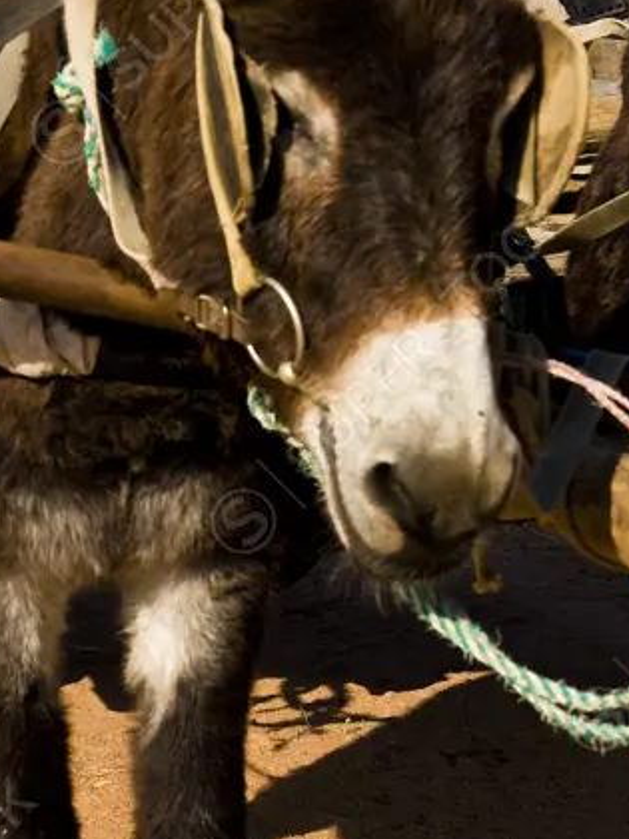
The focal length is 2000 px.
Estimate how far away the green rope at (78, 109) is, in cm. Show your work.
Endpoints: (108, 33), (92, 192)
Actual size ≈ 21.7 cm
Size in pixels = sqrt((108 - 92)^2 + (192 - 33)^2) = 160 px
Depth = focal length * actual size / size in pixels = 2000 * 21.7 / 160 = 271.2 cm
